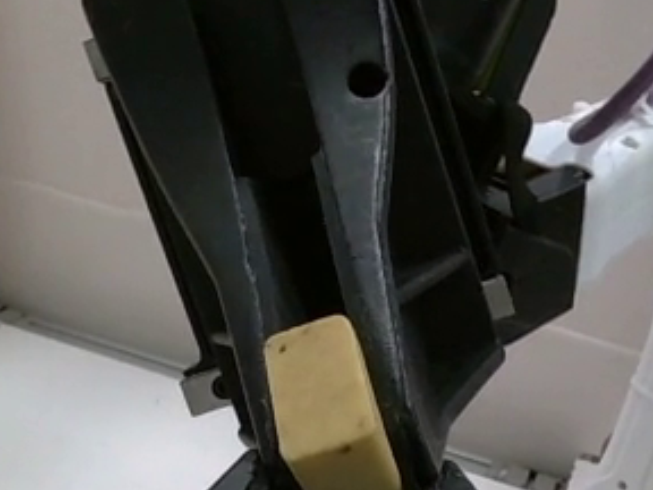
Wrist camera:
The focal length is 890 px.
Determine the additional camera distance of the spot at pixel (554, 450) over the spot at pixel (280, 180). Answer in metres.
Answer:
The range offset of the spot at pixel (554, 450) beyond the spot at pixel (280, 180) is 0.714 m.
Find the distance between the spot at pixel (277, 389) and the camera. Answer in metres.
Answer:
The image puts the spot at pixel (277, 389) at a depth of 0.121 m.
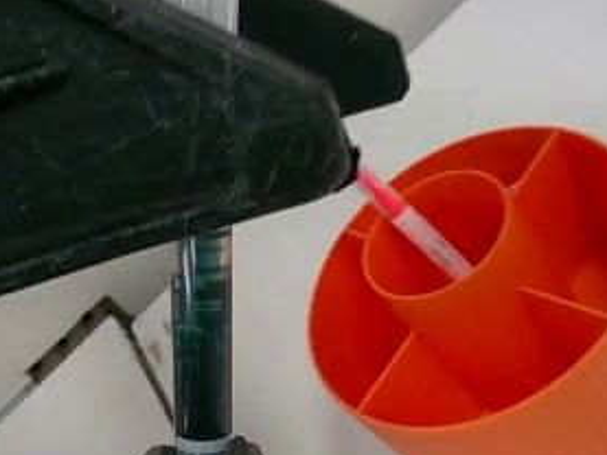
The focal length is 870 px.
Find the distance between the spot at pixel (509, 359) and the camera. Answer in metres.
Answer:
The image puts the spot at pixel (509, 359) at a depth of 0.350 m.
